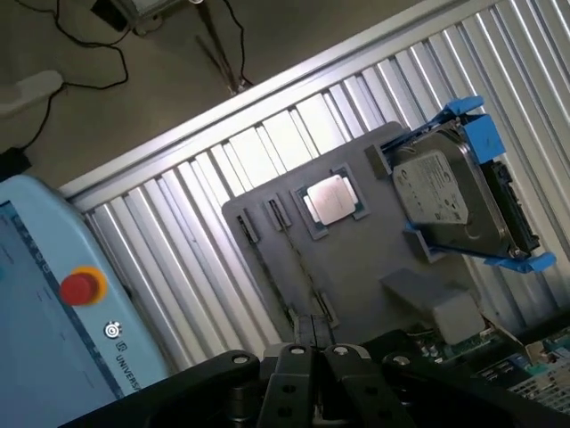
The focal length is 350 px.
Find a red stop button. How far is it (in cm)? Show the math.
Position in the image: (80, 287)
Endpoints: (79, 273), (79, 305)
Size in pixels = 305 - 273 = 32 px
True size ≈ 2.9 cm
Depth = focal length × true size / size in pixels = 350 × 2.9 / 32 = 31.7 cm
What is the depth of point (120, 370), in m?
0.34
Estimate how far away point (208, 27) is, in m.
0.52
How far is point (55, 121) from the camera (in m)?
1.21
